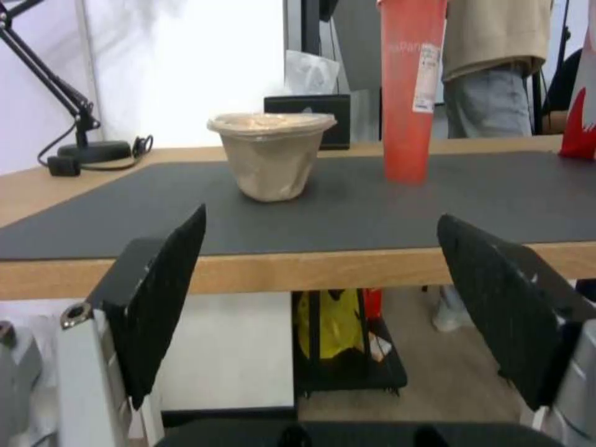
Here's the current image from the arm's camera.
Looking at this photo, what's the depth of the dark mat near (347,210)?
Approximately 0.327 m.

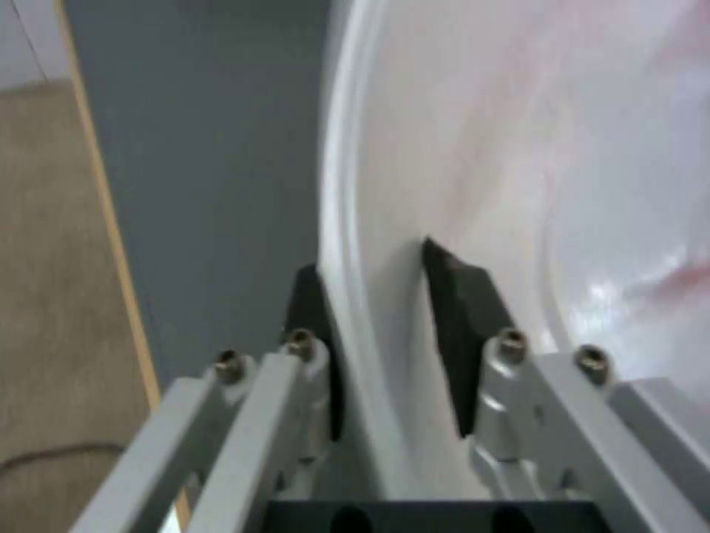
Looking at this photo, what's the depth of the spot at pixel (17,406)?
Approximately 0.774 m.

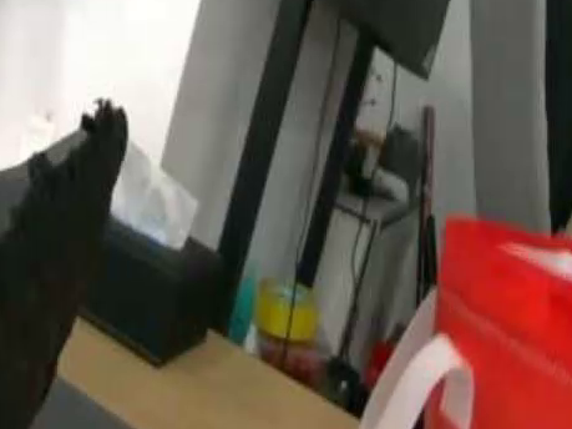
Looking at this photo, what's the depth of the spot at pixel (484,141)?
Approximately 1.938 m.

